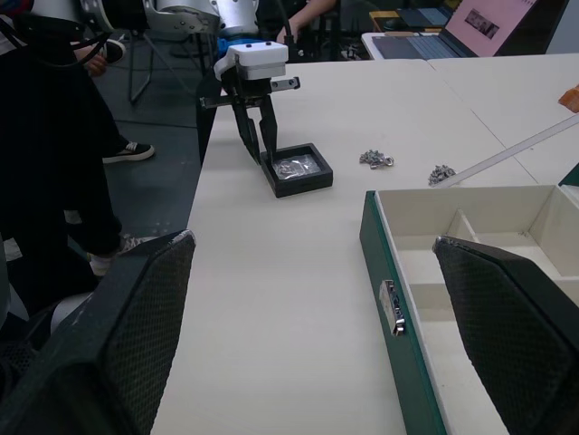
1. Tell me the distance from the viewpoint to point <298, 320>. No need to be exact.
0.28 m from the camera.
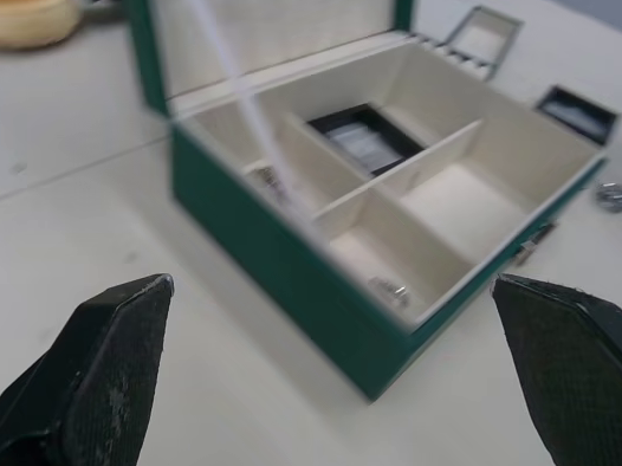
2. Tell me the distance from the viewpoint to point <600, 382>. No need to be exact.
0.07 m from the camera.
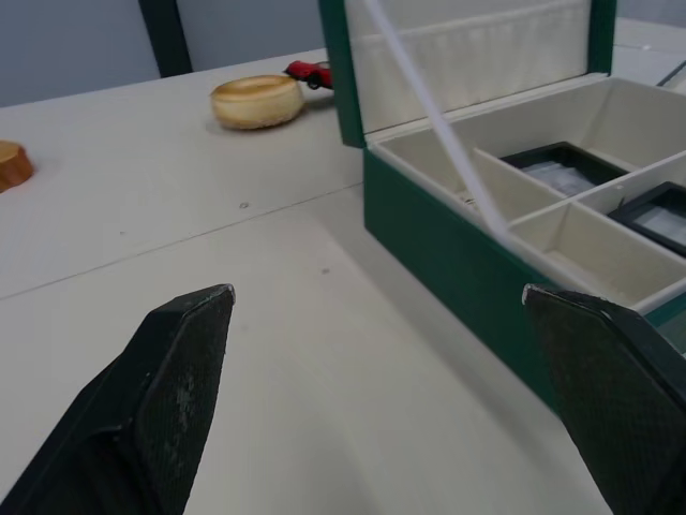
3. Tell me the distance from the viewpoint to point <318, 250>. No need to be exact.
0.27 m from the camera.
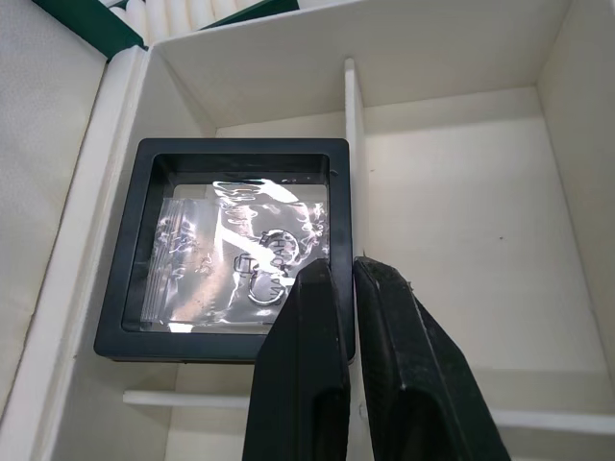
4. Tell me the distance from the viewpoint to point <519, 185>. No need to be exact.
0.15 m from the camera.
